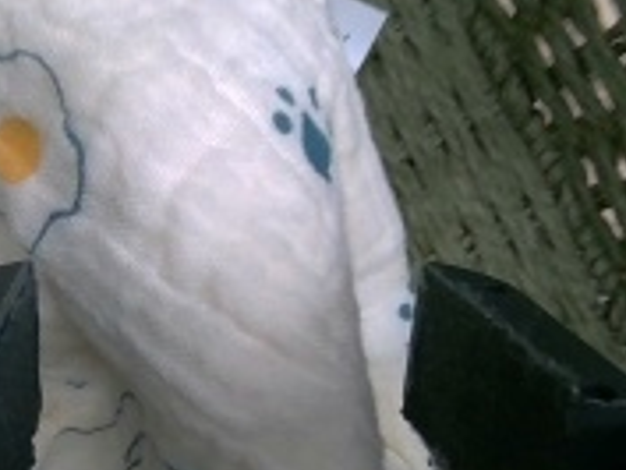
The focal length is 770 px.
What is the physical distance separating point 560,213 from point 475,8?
0.163 ft

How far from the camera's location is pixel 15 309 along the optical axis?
0.08m

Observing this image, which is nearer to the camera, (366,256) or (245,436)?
(245,436)

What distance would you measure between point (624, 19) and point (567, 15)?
0.58 inches

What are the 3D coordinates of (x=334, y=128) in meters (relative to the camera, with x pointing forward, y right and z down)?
(0.100, 0.002, -0.013)

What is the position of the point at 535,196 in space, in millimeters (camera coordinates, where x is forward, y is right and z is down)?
(185, 48, -8)

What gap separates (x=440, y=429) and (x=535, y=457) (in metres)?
0.02

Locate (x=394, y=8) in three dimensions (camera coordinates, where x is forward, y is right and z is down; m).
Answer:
(0.180, 0.017, -0.050)

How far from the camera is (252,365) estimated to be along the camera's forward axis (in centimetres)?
8.8

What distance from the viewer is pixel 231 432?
8.5cm

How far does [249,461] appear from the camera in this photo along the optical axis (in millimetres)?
86

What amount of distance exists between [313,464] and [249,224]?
0.098 feet

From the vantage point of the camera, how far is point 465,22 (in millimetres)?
184

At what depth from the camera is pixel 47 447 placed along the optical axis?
0.11 meters

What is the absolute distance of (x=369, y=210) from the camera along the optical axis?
134 millimetres

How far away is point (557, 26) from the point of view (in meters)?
0.16

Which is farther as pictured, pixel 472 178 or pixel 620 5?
pixel 472 178

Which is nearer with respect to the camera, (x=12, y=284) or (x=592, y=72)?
(x=12, y=284)

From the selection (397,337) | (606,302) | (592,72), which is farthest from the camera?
(606,302)

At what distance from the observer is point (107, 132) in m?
0.10

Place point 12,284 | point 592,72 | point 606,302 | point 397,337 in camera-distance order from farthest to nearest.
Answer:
1. point 606,302
2. point 592,72
3. point 397,337
4. point 12,284

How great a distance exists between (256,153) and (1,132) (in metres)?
0.04

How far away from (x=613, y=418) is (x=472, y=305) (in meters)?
0.02
